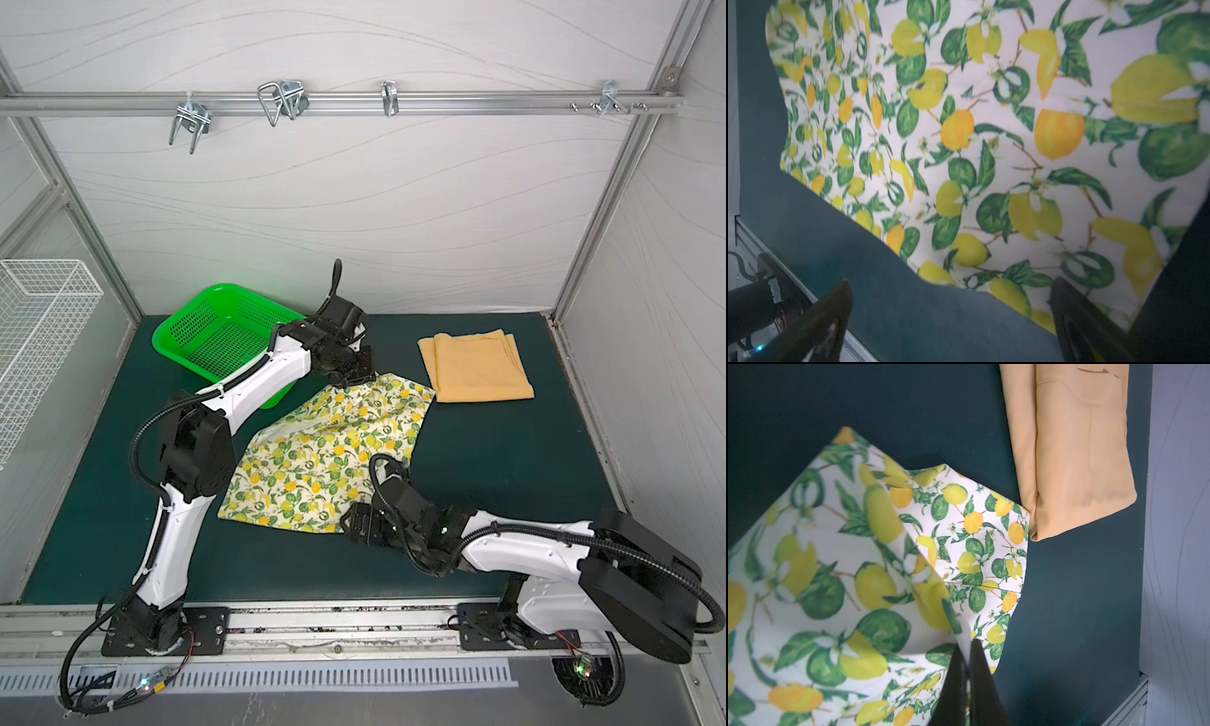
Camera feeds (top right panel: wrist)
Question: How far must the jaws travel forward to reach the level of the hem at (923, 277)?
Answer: 1.4 inches from the fingertips.

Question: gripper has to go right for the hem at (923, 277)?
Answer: Nope

